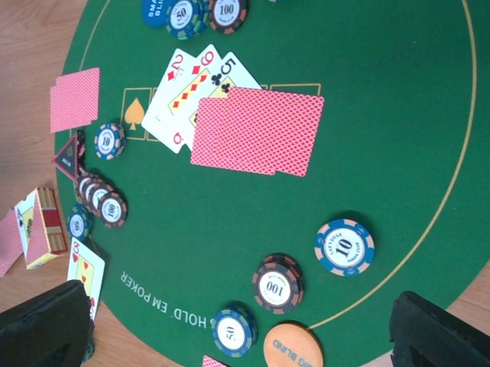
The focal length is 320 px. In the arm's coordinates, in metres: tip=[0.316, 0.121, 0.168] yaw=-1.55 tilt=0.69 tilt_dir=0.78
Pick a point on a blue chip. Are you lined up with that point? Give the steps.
Blue chip: pixel (343, 245)
Going straight down, the gripper lands at: (346, 247)
Offset right in the image ≈ -0.002 m
Offset up in the image ≈ 0.002 m
Image right, in the arm's axes = (cos(yaw), sin(yaw)) = (cos(-1.55), sin(-1.55)) = (0.021, -1.000)
Image up, in the arm's axes = (-sin(yaw), cos(yaw)) = (1.000, 0.021)
Move = offset right × image right + offset up × image up = -0.002 × (0.021, -1.000) + 0.002 × (1.000, 0.021) = (0.002, 0.002) m
New position = tip + move = (0.316, 0.121) + (0.002, 0.002) = (0.318, 0.123) m
Distance to move = √(0.002² + 0.002²) = 0.003 m
Lined up (within 0.02 m)? 0.003 < 0.02, so yes
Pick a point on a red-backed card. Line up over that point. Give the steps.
Red-backed card: pixel (290, 116)
Going straight down, the gripper lands at: (346, 247)
Offset right in the image ≈ -0.045 m
Offset up in the image ≈ 0.101 m
Image right, in the arm's axes = (cos(yaw), sin(yaw)) = (cos(-1.55), sin(-1.55)) = (0.021, -1.000)
Image up, in the arm's axes = (-sin(yaw), cos(yaw)) = (1.000, 0.021)
Move = offset right × image right + offset up × image up = -0.045 × (0.021, -1.000) + 0.101 × (1.000, 0.021) = (0.100, 0.047) m
New position = tip + move = (0.316, 0.121) + (0.100, 0.047) = (0.416, 0.168) m
Distance to move = √(0.100² + 0.047²) = 0.110 m
Already lined up (within 0.02 m)? 0.110 ≥ 0.02, so no
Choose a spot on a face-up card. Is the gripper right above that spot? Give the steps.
Face-up card: pixel (86, 269)
Going straight down, the gripper lands at: (346, 247)
Offset right in the image ≈ -0.298 m
Offset up in the image ≈ -0.049 m
Image right, in the arm's axes = (cos(yaw), sin(yaw)) = (cos(-1.55), sin(-1.55)) = (0.021, -1.000)
Image up, in the arm's axes = (-sin(yaw), cos(yaw)) = (1.000, 0.021)
Move = offset right × image right + offset up × image up = -0.298 × (0.021, -1.000) + (-0.049) × (1.000, 0.021) = (-0.055, 0.297) m
New position = tip + move = (0.316, 0.121) + (-0.055, 0.297) = (0.261, 0.418) m
Distance to move = √((-0.055)² + 0.297²) = 0.302 m
Lined up (within 0.02 m)? 0.302 ≥ 0.02, so no
